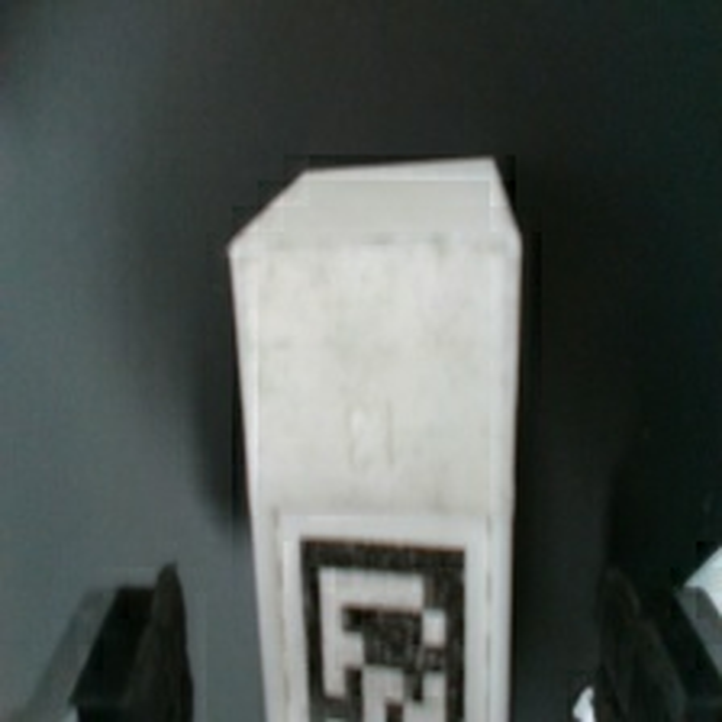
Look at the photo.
What distance is pixel <182, 481> from the camera at? Round it. Write numbers in words. ten centimetres
Work out how far pixel <668, 323> is from the camera's viewpoint. Round it. Write numbers in words. eight centimetres
what depth is pixel <307, 568> at
Round it. Write numbers in words. six centimetres
How far back from the lens is pixel <652, 182>? Round it. Write numbers in words. seven centimetres
Give the 3D distance separating pixel <211, 262> and pixel <307, 568>. Round it. Write numbers in words. four centimetres
Please report the distance between the lens and pixel <256, 204>. Round it. Write numbers in words. eight centimetres
For my depth test, please say which of pixel <378, 604> and pixel <211, 262> is the farther object. pixel <211, 262>
